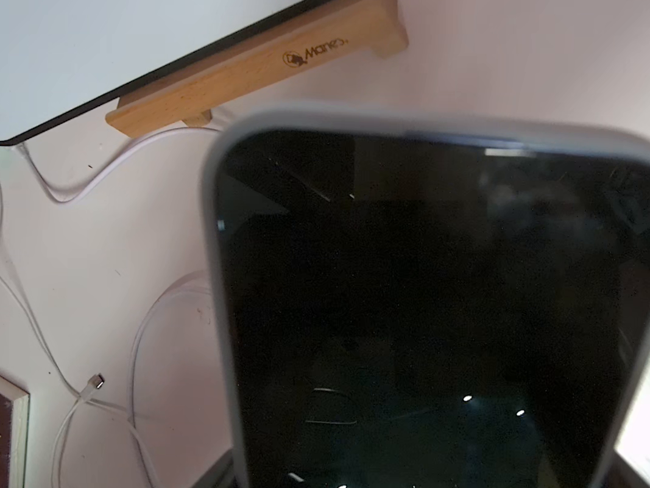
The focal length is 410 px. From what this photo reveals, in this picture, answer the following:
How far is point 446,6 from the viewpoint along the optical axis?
0.230 meters

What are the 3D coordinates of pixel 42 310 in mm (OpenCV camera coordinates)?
(-256, 58, 452)

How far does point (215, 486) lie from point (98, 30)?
24.6 cm

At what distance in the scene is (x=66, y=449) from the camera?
17.78 inches

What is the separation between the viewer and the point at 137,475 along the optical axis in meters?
0.404

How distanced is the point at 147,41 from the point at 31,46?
0.216 feet

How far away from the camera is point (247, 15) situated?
0.231 metres

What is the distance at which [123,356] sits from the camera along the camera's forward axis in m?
0.400

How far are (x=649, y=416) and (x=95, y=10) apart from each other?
1.163 ft

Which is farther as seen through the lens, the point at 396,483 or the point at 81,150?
the point at 81,150

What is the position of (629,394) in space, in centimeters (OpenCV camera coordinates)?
(5.7, 2.6, 6.7)

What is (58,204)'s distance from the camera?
1.309ft

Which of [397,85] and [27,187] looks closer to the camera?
[397,85]

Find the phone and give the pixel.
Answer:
[440, 354]

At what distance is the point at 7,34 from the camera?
264mm

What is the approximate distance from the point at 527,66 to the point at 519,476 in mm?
202

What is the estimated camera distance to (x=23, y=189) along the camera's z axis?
17.72 inches

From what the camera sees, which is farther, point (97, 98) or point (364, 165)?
point (97, 98)
